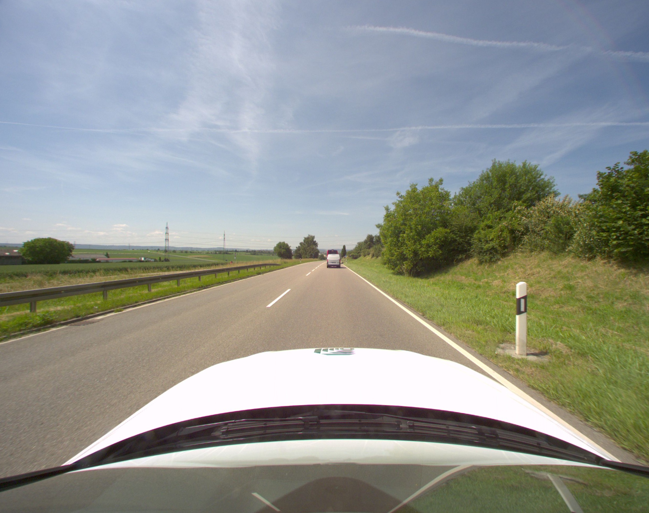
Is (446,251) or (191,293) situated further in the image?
(446,251)

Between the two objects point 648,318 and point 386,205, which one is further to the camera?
point 386,205

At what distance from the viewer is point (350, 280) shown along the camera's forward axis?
50.9 feet

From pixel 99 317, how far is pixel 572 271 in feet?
48.0

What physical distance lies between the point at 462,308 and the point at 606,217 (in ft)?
18.8

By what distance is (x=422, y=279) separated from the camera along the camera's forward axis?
1710 centimetres

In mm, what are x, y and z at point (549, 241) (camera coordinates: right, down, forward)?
(10332, -676, 11023)

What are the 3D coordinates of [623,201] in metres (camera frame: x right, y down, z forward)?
(8.78, -1.60, 6.99)

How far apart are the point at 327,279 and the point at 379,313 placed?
9821 mm

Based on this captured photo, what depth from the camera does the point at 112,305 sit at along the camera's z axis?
7479mm

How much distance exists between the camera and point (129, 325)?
5741 millimetres

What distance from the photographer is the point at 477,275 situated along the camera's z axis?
494 inches

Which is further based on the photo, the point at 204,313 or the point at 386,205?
the point at 386,205

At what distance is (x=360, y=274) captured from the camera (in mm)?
20292

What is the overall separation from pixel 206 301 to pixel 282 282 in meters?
5.99

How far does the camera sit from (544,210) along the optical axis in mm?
11568

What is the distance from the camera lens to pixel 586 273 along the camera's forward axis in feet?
25.7

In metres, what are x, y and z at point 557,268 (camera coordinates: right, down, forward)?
(8.77, 0.43, 9.02)

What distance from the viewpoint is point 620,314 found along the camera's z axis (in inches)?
222

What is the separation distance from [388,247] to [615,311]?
13.9m

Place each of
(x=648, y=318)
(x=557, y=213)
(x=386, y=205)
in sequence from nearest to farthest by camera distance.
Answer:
(x=648, y=318) → (x=557, y=213) → (x=386, y=205)

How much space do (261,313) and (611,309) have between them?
8.77 m

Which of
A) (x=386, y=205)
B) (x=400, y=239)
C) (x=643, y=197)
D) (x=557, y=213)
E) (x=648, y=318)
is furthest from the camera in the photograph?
(x=386, y=205)
